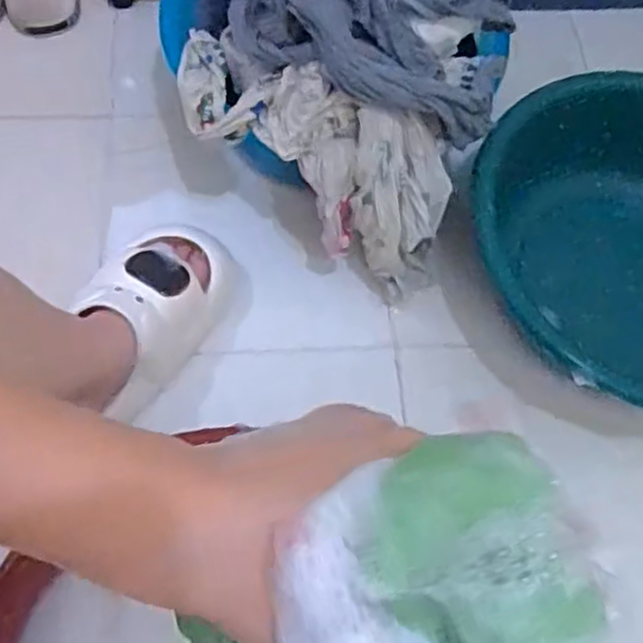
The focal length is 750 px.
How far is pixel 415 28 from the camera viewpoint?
658 millimetres

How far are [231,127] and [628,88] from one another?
0.396m

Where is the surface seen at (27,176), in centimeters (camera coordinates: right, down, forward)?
(-34.4, -17.1, 85.4)

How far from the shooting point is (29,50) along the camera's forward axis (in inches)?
35.14

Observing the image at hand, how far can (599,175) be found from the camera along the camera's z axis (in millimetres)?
732

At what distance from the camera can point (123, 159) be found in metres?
0.849

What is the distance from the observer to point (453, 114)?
26.06 inches

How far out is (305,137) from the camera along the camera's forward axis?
0.660m

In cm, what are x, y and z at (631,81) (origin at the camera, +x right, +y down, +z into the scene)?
(31.1, -24.3, 73.6)

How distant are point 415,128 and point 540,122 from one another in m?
0.147

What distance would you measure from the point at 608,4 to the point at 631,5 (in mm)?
30

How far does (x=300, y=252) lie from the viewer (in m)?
0.852

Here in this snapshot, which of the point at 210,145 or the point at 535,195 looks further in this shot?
the point at 210,145

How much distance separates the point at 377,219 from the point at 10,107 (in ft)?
1.525

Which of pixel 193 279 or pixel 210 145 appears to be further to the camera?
pixel 210 145

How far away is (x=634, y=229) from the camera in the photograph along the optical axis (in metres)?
0.732

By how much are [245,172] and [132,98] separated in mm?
172

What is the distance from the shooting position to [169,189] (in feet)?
2.763

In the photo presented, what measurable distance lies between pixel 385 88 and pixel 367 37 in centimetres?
4.7

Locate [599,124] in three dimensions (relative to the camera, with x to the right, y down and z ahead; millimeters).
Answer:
(273, -195, 724)
